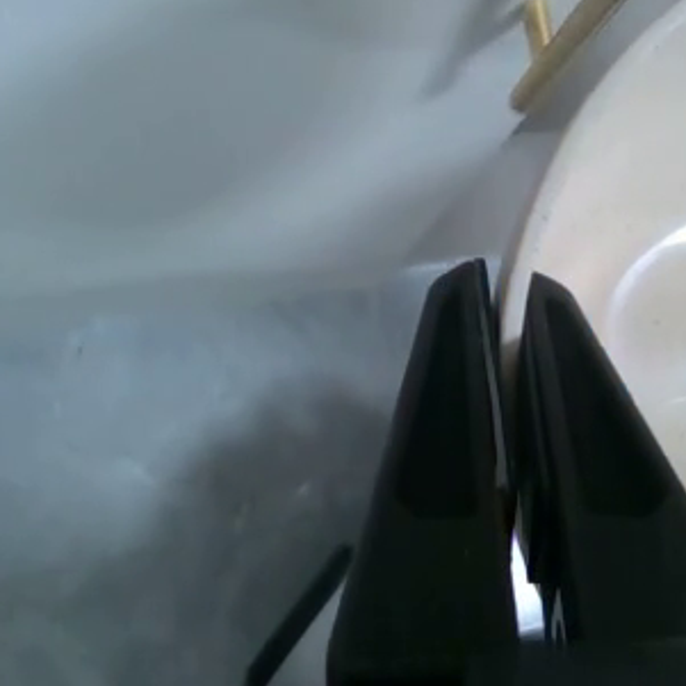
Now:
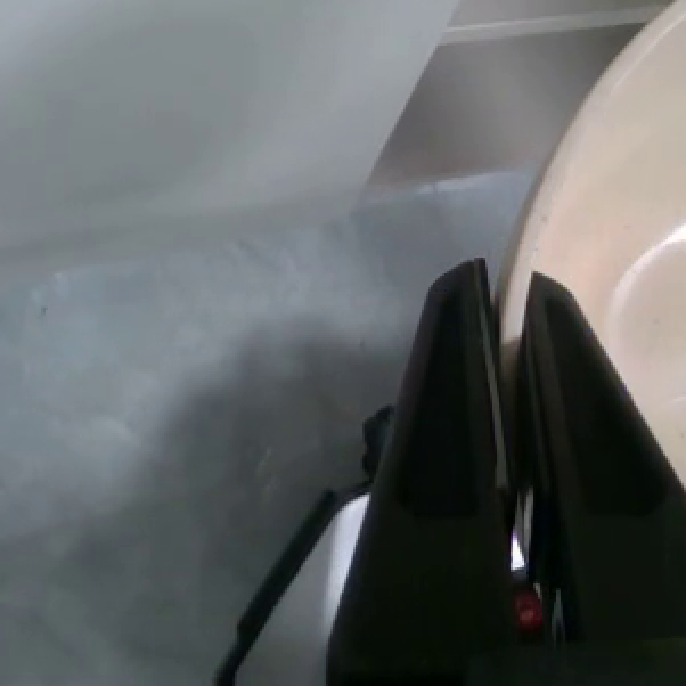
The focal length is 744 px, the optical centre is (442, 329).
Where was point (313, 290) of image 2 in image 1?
[336, 352]
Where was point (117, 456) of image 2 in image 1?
[134, 499]
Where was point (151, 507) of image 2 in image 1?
[161, 551]
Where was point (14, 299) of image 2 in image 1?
[54, 340]
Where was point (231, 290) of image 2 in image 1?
[258, 346]
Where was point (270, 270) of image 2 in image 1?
[297, 330]
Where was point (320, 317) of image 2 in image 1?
[340, 379]
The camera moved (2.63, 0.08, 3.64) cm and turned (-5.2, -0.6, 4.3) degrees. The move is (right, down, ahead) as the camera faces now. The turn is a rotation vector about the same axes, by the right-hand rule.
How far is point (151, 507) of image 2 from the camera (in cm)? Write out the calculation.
Match in image 1: (161, 551)
Lens distortion: small
With the camera's turn undone = (161, 551) rotated by (5.2, 0.6, -4.3) degrees = (191, 498)
Parallax in x = 191 - 151 = 40 px
Pixels from centre = 191 - 442 = -251 px
Depth = (focal length * move right - pixels from centre * move ahead) / parallax = (744 * 2.63 - (-251) * 3.64) / 40 = (1956.72 - (-913.64)) / 40 = 2870.36 / 40 = 71.8 cm
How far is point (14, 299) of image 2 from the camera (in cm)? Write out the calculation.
Match in image 1: (54, 340)
Lens distortion: small
With the camera's turn undone = (54, 340) rotated by (5.2, 0.6, -4.3) degrees = (63, 301)
Parallax in x = 63 - 14 = 49 px
Pixels from centre = 63 - 442 = -379 px
Depth = (focal length * move right - pixels from centre * move ahead) / parallax = (744 * 2.63 - (-379) * 3.64) / 49 = (1956.72 - (-1379.56)) / 49 = 3336.28 / 49 = 68.1 cm
